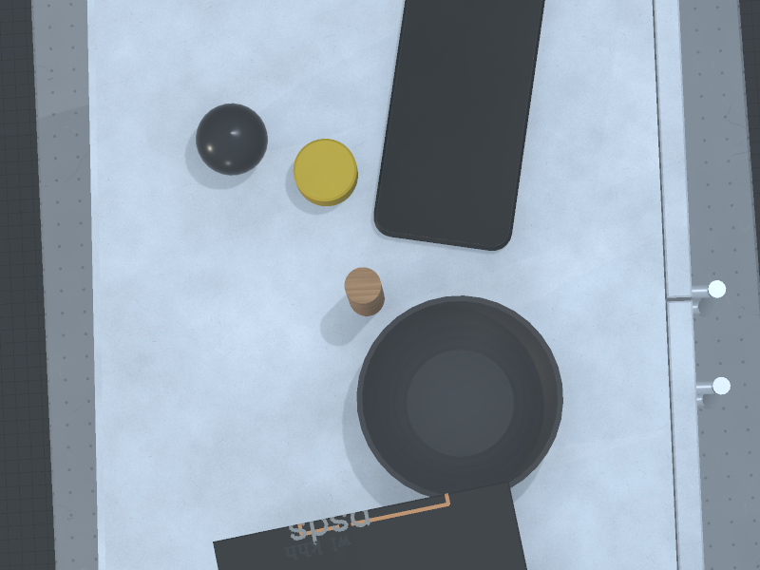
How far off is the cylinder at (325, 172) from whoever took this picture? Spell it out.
One hundred seventy centimetres.

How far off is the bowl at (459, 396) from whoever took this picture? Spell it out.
One hundred seventy centimetres.

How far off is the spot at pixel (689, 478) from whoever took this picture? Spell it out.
One hundred seventy centimetres.

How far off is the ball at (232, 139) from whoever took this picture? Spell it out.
One hundred sixty-nine centimetres.

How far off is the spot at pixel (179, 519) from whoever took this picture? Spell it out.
One hundred seventy centimetres.

